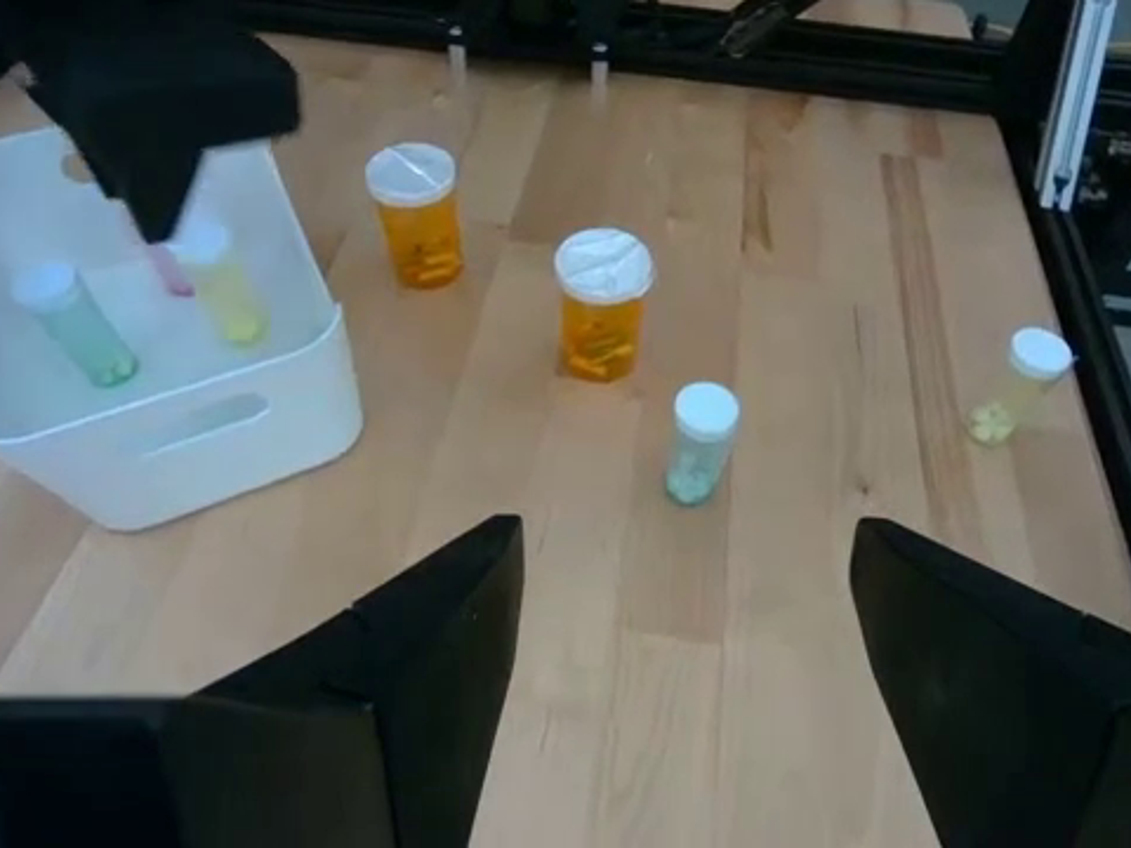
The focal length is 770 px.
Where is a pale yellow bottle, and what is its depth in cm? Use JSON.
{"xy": [1042, 356], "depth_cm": 34.3}
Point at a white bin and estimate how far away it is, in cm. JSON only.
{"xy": [225, 420], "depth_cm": 30.3}
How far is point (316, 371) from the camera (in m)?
0.308
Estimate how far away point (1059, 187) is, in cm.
51.2
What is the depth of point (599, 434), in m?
0.379
